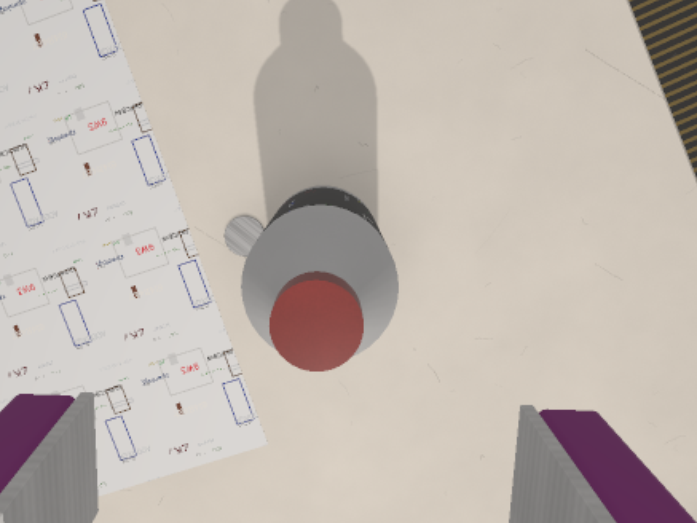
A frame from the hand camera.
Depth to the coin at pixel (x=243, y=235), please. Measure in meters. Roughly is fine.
Somewhere near 0.37 m.
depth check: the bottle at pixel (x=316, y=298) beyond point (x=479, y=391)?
no
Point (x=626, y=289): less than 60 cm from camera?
yes
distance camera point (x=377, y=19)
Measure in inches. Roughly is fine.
Close to 14 in.
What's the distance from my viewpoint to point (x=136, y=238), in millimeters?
369 mm, roughly.
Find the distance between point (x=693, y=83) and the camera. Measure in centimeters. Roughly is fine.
I'd estimate 118 cm.
